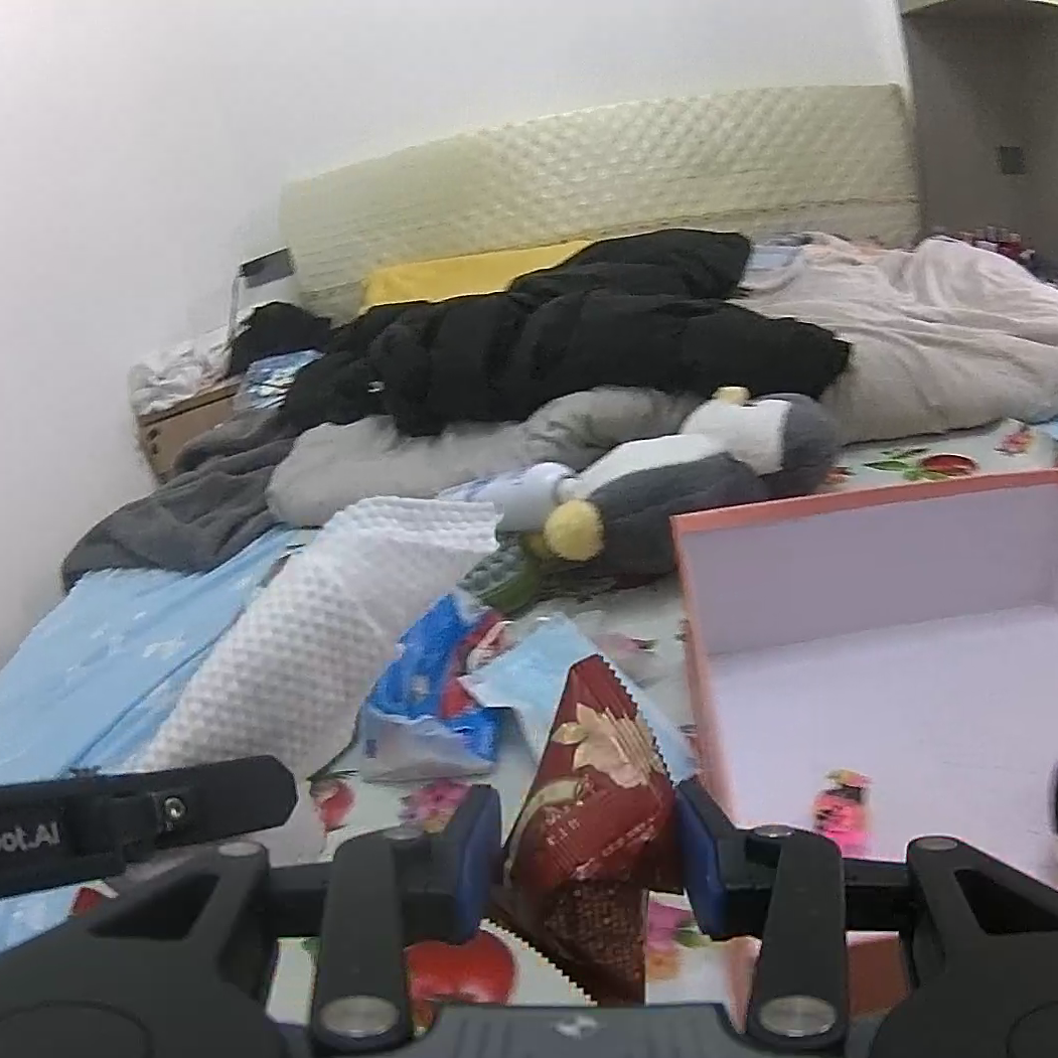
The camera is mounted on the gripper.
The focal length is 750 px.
> If this were one lens of a stereo pair, which would show the larger disparity between left and right images: the dark red snack packet at column 594, row 834 or the yellow pompom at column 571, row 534?
The dark red snack packet
> Consider two claims. First: the dark red snack packet at column 594, row 834 is farther from the lens than the yellow pompom. Second: the yellow pompom is farther from the lens than the dark red snack packet at column 594, row 834. Which one is correct, the second claim or the first claim?
The second claim
> Bucketing x into two bins where bin 0 is the right half, which does the part of the cloth at column 342, row 465 fall in, column 1 or column 0?
Column 1
> If a level laser beam moves upward across the image from its bottom, which of the yellow pompom or the dark red snack packet at column 594, row 834 does it cross first?
The dark red snack packet
